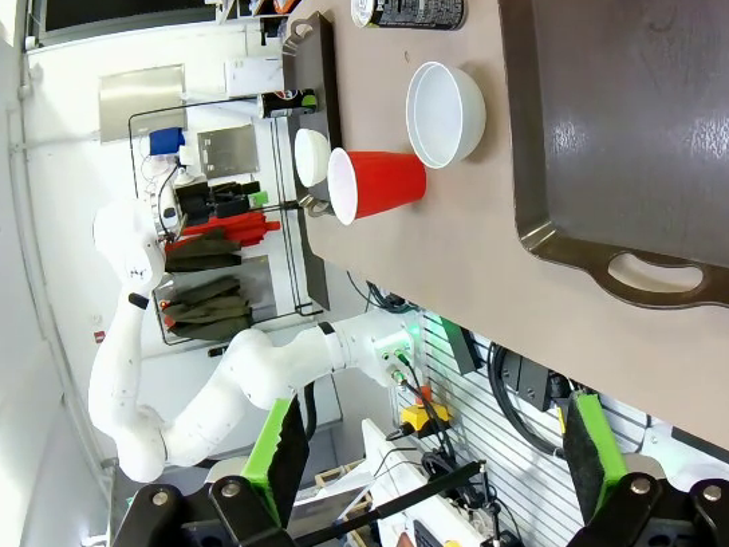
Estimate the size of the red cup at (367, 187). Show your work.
True size ~ 12.9 cm
Opposite edges: (328, 187), (425, 187)
Size in pixels = 425 - 328 = 97 px
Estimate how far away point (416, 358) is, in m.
1.08
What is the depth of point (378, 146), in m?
0.72
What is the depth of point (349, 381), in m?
3.93
